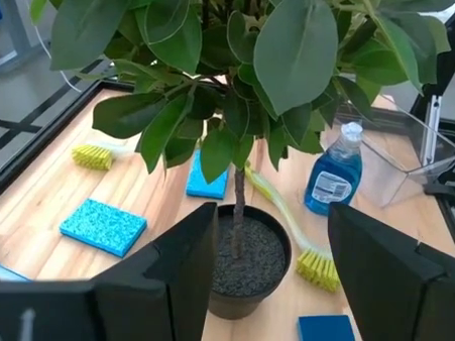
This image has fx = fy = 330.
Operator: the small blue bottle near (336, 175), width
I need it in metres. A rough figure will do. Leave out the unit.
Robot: 0.07
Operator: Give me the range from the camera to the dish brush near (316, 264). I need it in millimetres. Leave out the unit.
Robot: 433
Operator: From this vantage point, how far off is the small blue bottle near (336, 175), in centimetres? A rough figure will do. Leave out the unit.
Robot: 48
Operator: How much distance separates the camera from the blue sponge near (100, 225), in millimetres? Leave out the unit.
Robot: 463
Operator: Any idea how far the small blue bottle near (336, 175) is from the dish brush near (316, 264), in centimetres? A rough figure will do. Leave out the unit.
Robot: 13
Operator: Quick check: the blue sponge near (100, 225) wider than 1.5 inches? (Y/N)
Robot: Y
